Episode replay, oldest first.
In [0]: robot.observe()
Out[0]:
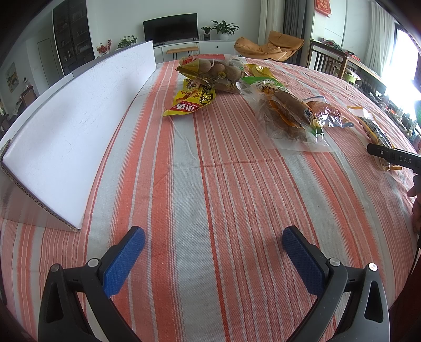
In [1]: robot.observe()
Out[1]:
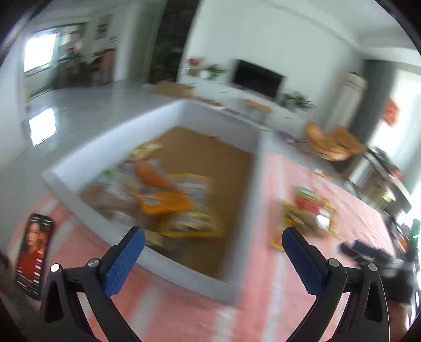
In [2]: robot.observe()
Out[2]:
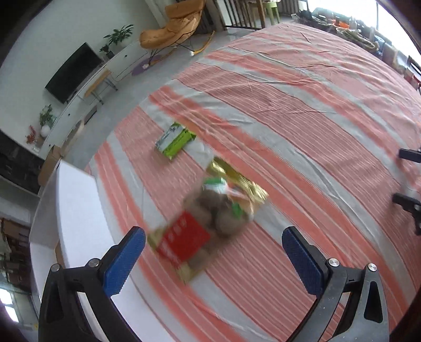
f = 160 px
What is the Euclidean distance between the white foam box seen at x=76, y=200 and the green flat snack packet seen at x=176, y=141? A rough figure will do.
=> Approx. 20 centimeters.
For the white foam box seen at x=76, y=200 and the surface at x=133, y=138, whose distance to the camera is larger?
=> The surface at x=133, y=138.
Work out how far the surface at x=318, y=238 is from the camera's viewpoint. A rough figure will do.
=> Approx. 14 centimeters.
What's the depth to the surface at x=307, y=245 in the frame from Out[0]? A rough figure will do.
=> Approx. 8 centimeters.
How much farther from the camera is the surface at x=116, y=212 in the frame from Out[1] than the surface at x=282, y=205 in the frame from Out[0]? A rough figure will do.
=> 10 centimeters.
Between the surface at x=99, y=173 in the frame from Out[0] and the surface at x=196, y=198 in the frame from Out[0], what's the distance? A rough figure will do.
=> Approx. 11 centimeters.
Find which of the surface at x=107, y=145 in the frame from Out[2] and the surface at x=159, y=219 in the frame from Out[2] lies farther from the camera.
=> The surface at x=107, y=145 in the frame from Out[2].
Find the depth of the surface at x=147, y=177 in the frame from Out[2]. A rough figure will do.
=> Approx. 24 centimeters.
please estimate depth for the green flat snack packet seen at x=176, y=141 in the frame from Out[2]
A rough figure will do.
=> Approx. 24 centimeters.
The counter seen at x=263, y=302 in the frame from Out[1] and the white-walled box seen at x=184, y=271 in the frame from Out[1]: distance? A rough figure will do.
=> Approx. 16 centimeters.
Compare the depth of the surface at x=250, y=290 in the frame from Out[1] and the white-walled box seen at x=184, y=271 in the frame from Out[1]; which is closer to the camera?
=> The white-walled box seen at x=184, y=271 in the frame from Out[1].
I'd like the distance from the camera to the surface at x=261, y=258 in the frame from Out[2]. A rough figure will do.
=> Approx. 16 centimeters.
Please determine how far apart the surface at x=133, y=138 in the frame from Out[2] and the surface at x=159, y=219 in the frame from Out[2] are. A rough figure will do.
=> Approx. 18 centimeters.
